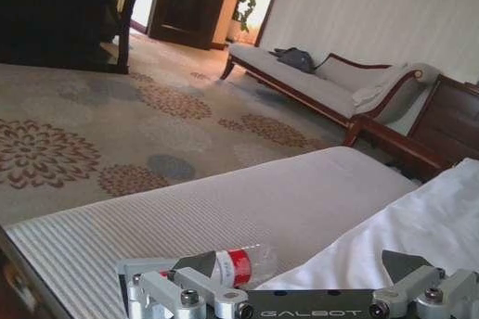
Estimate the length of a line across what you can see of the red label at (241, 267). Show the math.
Real span ≈ 5.5 cm
Edges: (238, 250), (244, 282)
Apparent span = sqrt((244 - 238)^2 + (282 - 250)^2) = 33 px
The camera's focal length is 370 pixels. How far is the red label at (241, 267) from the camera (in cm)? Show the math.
Distance from the camera = focal length * real span / apparent span = 370 * 5.5 / 33 = 61.7 cm
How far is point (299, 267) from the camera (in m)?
0.513
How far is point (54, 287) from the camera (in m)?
0.514
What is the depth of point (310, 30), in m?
3.950
